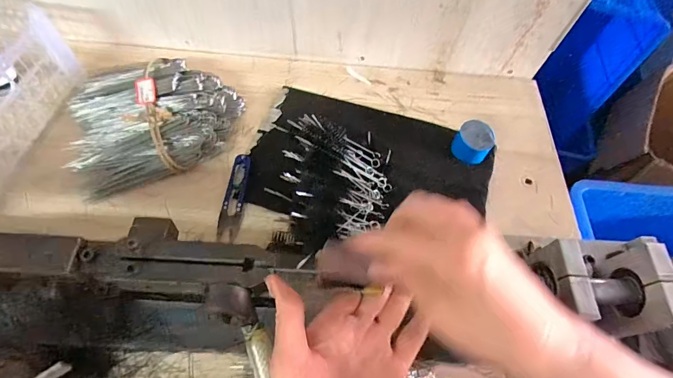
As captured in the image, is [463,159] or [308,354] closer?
[308,354]

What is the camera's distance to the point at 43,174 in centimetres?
47.0

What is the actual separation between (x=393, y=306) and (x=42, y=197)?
1.431 ft

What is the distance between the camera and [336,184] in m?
0.427

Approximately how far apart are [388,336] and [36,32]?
53.2cm

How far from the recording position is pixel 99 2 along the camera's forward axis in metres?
0.515

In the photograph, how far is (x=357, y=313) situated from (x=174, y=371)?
230 millimetres

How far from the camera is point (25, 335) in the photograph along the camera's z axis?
36.4cm

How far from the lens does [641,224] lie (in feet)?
2.059

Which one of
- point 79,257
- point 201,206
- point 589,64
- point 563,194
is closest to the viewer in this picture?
point 79,257

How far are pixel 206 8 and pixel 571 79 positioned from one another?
112.9 cm

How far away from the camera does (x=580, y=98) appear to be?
117.9 centimetres

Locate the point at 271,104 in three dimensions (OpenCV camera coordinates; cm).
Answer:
(-9.5, -12.3, 55.3)

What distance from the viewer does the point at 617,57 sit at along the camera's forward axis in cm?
102.4

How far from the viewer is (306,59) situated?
59.9 centimetres

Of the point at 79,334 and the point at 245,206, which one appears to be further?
the point at 245,206

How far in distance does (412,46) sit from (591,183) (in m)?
0.377

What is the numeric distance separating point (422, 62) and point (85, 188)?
0.508m

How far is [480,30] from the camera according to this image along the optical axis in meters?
0.546

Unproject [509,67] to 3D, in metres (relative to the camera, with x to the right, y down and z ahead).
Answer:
(0.278, -0.195, 0.608)

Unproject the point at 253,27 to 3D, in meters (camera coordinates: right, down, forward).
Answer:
(-0.121, -0.235, 0.549)

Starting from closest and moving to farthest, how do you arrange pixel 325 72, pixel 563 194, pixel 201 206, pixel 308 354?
1. pixel 308 354
2. pixel 201 206
3. pixel 563 194
4. pixel 325 72

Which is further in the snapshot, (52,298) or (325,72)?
(325,72)
